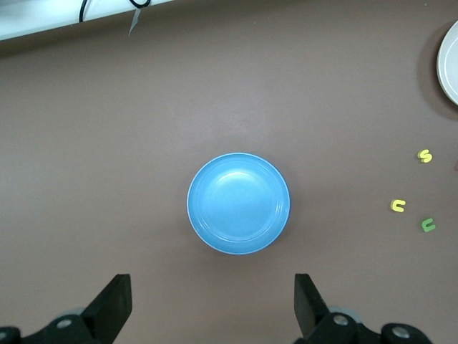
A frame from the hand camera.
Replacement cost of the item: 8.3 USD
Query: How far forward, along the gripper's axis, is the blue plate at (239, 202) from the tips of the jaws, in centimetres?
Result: 38.7cm
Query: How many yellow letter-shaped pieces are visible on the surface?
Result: There are two yellow letter-shaped pieces visible on the surface.
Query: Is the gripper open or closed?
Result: The gripper is open.
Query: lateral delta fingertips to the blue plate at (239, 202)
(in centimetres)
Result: Right by 2.6cm
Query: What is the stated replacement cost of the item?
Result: The stated replacement cost of the item is 8.3 USD.
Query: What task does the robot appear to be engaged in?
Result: The robot appears to be positioned to handle items on a tabletop, although the exact task is not evident.
